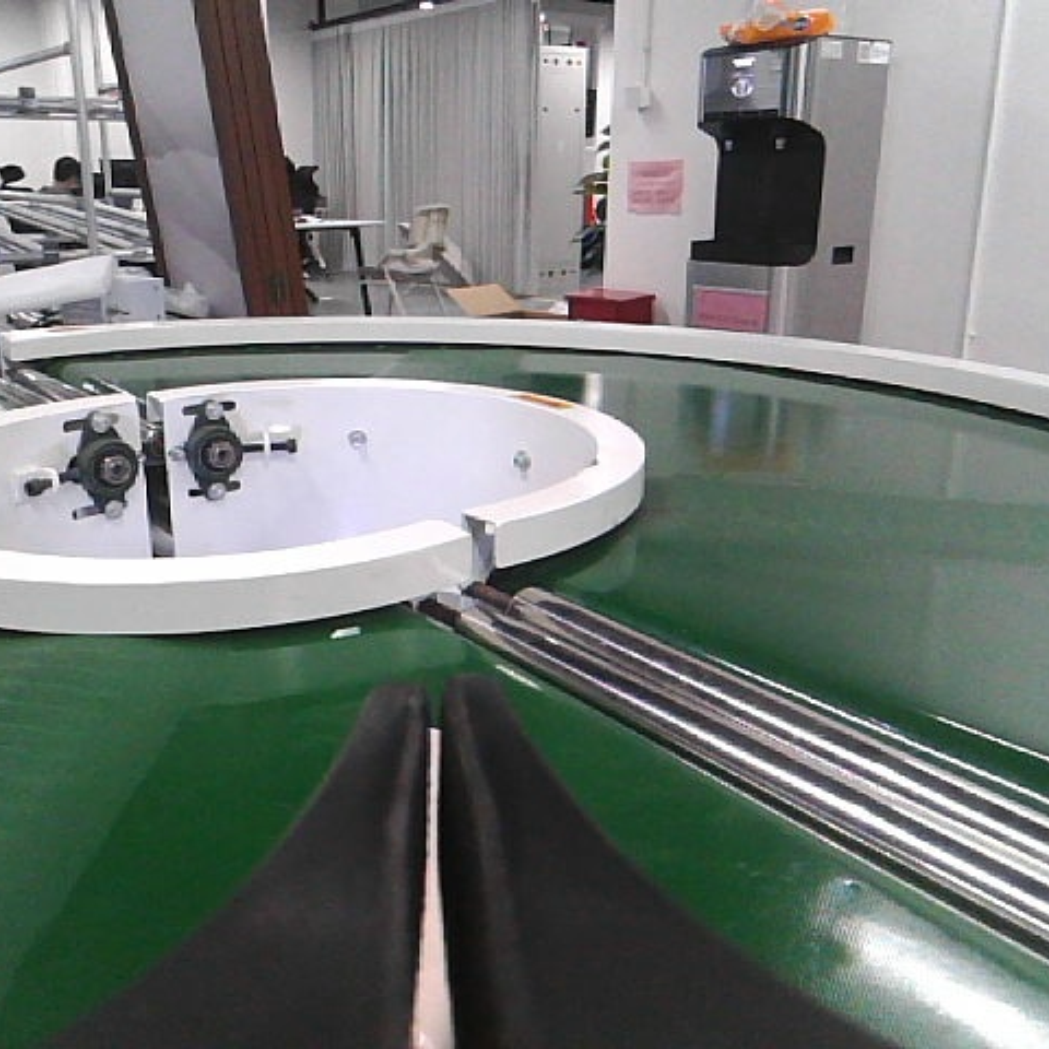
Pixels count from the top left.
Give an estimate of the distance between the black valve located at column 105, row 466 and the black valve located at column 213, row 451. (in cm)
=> 11.6 centimetres
